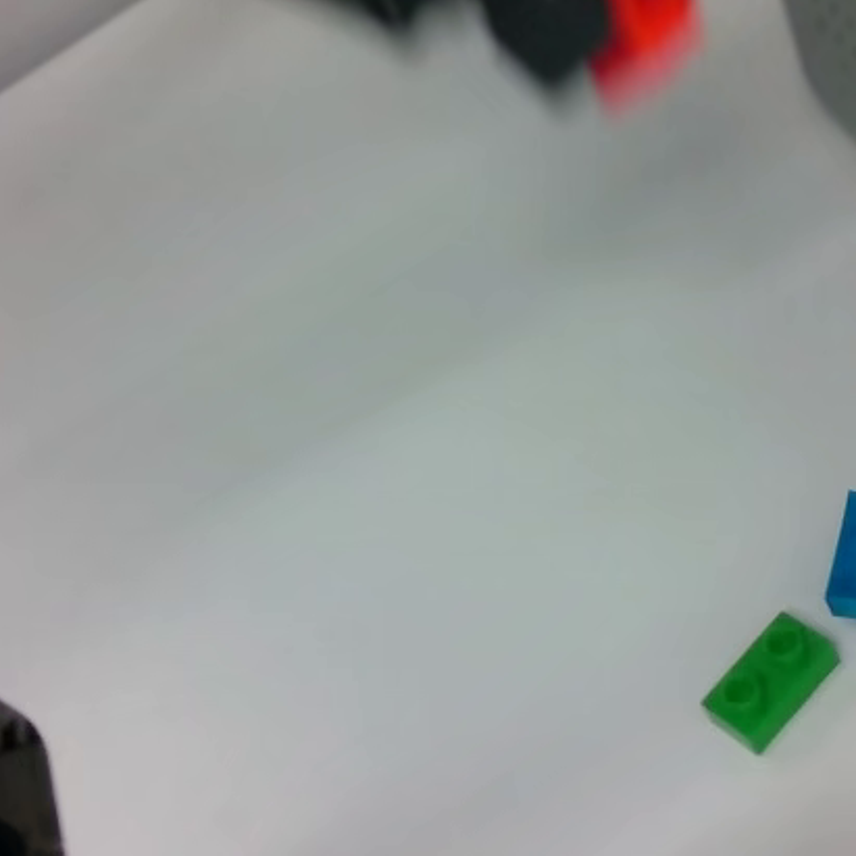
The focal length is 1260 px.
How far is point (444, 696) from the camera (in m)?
0.347
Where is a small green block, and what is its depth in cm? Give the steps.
Position in the image: (790, 659)
Opposite edges: (727, 732), (814, 631)
Span in the image = sqrt((814 - 727)^2 + (732 - 631)^2) = 133 px
Actual span ≈ 3.2 cm
Depth = focal length * actual span / span in the image = 1260 * 3.2 / 133 = 30.3 cm
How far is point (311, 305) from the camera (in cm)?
47.4
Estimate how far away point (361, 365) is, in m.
0.442
